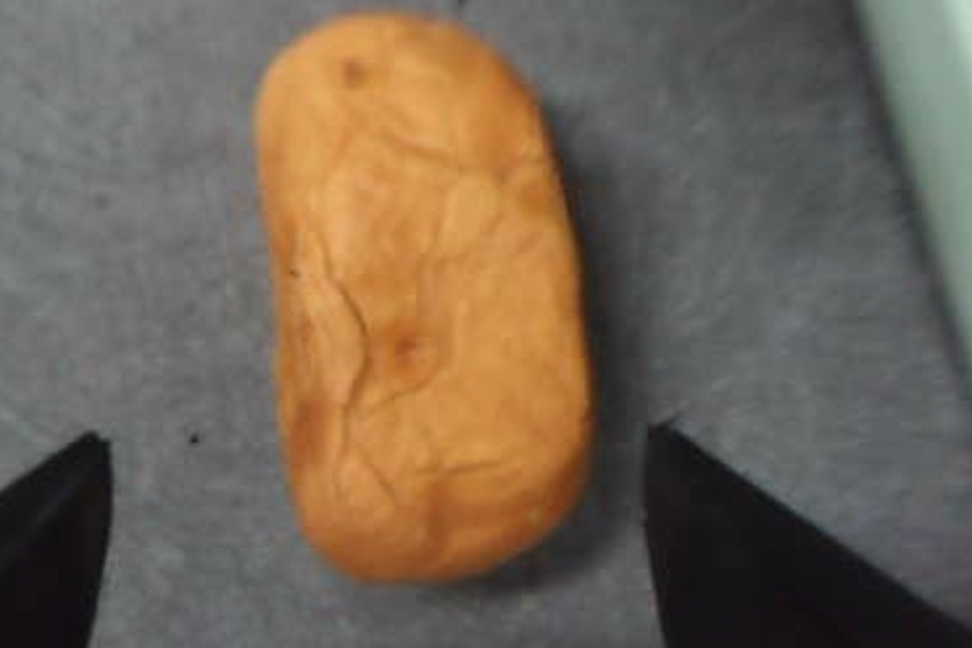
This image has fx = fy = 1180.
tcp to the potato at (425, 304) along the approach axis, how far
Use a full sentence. Along where the gripper points, the separation between its tips and the potato at (425, 304) is 52 mm.
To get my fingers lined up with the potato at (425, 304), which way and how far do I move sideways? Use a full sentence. The left/right displacement of the potato at (425, 304) relative to the tool tip is 7 mm right.
